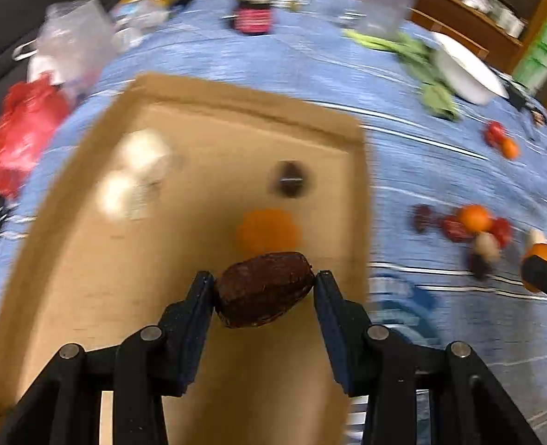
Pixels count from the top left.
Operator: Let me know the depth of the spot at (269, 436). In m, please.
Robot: 0.135 m.
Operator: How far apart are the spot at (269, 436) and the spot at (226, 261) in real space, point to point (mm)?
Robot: 116 mm.
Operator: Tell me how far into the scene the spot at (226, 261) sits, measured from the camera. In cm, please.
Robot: 17.9 cm.
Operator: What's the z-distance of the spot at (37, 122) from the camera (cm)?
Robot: 39.2 cm.
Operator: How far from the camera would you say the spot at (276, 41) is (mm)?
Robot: 294 mm.
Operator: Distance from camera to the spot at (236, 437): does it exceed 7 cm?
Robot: Yes.
